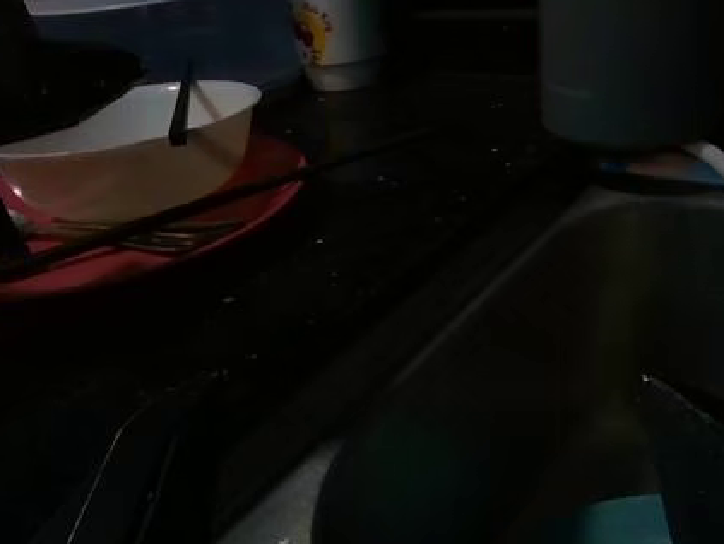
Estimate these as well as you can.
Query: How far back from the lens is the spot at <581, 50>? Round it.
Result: 40 cm from the camera.
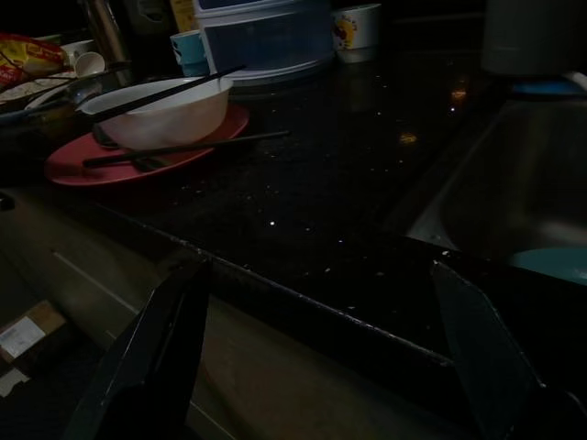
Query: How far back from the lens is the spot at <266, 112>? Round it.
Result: 48 cm from the camera.
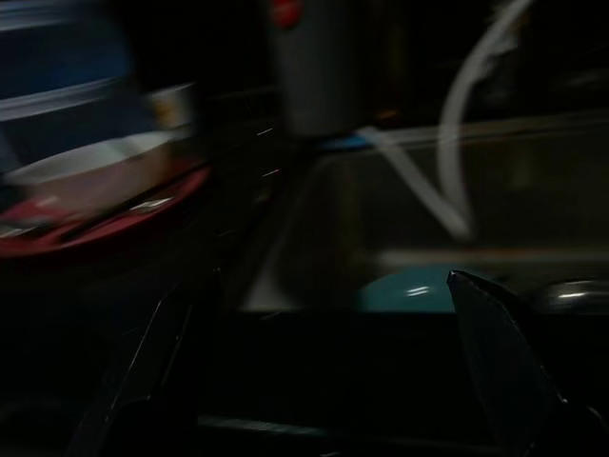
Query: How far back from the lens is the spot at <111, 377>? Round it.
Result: 7 cm from the camera.
